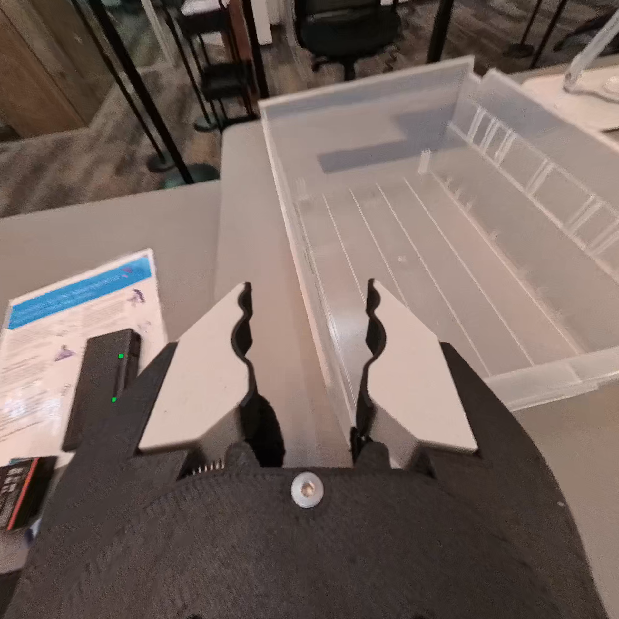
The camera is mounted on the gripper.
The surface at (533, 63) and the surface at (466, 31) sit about 1644 millimetres from each other.
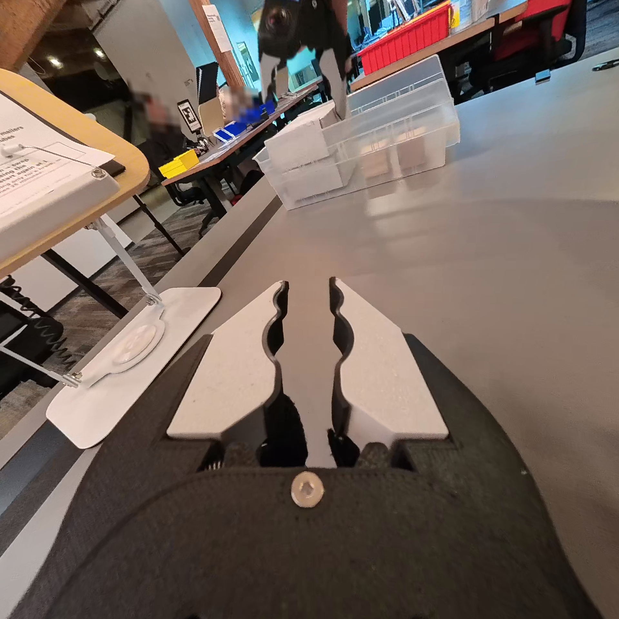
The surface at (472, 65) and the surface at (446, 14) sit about 697 millimetres from each other.
